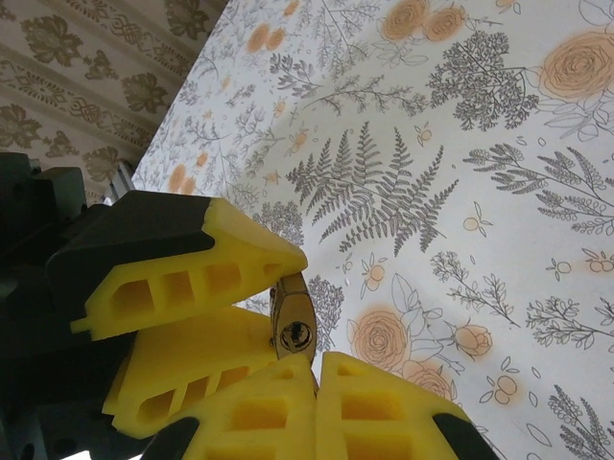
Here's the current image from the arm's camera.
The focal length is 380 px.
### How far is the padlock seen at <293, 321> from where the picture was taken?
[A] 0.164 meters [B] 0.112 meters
[B] 0.112 meters

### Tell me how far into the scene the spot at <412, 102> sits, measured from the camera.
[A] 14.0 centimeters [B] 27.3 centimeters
[B] 27.3 centimeters

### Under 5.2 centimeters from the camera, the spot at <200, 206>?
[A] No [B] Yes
[A] No

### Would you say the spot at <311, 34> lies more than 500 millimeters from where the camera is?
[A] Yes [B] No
[B] No

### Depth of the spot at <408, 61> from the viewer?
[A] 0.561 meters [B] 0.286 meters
[B] 0.286 meters

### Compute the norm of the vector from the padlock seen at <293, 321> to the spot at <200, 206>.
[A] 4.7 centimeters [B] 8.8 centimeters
[A] 4.7 centimeters

